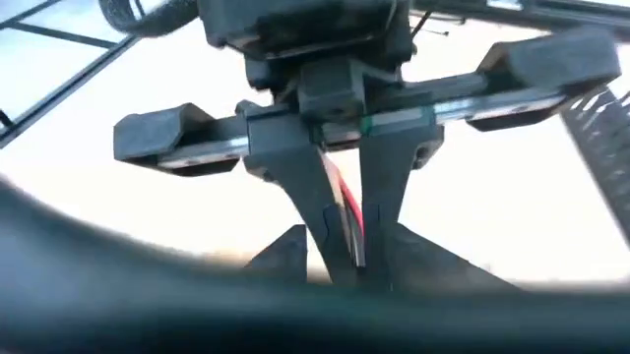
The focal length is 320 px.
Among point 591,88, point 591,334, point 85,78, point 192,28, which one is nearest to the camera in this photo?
point 591,334

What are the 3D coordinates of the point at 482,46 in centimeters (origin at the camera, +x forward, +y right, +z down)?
(38.8, 20.4, -16.2)

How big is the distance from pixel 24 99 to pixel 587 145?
507 millimetres

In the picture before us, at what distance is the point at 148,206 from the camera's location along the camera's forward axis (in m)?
0.225

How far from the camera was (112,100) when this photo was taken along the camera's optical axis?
0.296m

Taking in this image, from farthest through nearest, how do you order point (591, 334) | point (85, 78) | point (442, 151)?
point (85, 78), point (442, 151), point (591, 334)

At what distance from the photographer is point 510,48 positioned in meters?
0.109

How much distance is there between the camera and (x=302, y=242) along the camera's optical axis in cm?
8.7

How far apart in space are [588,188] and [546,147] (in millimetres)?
46

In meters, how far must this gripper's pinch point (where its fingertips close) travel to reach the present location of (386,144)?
0.036

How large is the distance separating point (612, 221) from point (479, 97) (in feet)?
0.662

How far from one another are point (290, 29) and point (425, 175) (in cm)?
19.1

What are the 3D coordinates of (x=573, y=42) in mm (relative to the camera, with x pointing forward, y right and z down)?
(105, 86, -46)

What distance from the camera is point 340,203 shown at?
0.129 metres

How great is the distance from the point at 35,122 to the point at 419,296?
0.340m

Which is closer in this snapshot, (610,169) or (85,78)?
(610,169)

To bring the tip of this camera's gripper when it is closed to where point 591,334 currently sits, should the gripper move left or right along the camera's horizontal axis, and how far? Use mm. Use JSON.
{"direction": "right", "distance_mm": 21}

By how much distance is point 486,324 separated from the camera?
54 millimetres

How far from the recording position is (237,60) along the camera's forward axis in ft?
1.135

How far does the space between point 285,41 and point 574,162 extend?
0.288 metres

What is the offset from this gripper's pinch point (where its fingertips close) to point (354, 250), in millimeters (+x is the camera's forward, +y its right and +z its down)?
(22, 5, 11)

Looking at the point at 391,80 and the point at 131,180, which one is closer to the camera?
the point at 391,80

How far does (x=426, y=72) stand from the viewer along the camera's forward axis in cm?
34.9

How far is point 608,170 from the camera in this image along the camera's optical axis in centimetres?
25.0

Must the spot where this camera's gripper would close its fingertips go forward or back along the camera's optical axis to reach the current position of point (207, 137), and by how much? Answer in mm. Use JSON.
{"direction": "forward", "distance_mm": 25}

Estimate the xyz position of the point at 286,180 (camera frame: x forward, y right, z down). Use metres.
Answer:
(0.124, -0.011, 0.000)

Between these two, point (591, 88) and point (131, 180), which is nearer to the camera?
point (591, 88)
